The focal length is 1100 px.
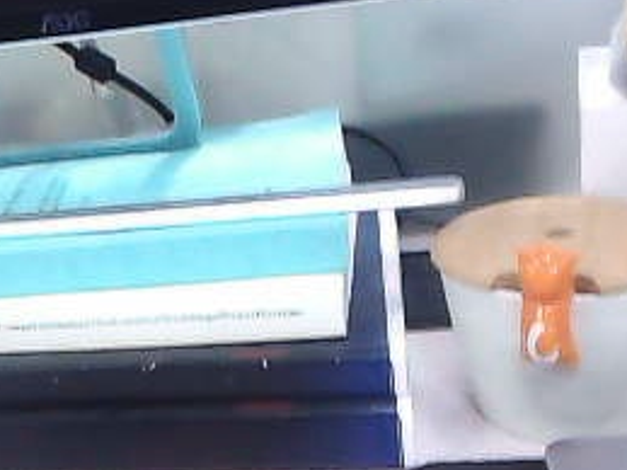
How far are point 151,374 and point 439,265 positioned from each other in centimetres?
13.4

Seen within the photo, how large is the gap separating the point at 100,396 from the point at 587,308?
20.8cm

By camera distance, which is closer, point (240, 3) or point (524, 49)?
point (240, 3)

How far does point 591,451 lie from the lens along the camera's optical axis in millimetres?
445

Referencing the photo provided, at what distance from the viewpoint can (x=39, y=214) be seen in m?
0.52

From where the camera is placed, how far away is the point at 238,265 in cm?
49.6

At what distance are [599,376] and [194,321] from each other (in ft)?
0.56

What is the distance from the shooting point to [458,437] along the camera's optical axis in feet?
1.63

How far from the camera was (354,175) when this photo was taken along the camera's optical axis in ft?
2.33

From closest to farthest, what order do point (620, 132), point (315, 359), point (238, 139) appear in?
point (315, 359) < point (620, 132) < point (238, 139)

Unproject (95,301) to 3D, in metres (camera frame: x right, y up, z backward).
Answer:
(-0.099, -0.031, -0.496)

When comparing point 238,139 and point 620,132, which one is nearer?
point 620,132

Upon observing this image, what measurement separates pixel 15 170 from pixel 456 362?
0.26 m

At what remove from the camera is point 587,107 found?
1.722ft

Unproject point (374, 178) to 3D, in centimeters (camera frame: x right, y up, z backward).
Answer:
(3.8, 3.6, -71.1)

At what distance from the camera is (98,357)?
1.611 feet

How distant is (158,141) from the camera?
61.8 cm

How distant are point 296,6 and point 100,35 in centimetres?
9.4

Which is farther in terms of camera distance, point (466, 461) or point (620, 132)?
point (620, 132)

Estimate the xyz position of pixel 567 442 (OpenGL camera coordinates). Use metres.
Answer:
(0.099, -0.082, -0.454)

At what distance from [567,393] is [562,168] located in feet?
0.90

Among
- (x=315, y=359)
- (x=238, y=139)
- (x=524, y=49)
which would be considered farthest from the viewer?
(x=524, y=49)

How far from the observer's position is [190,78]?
59.5 centimetres
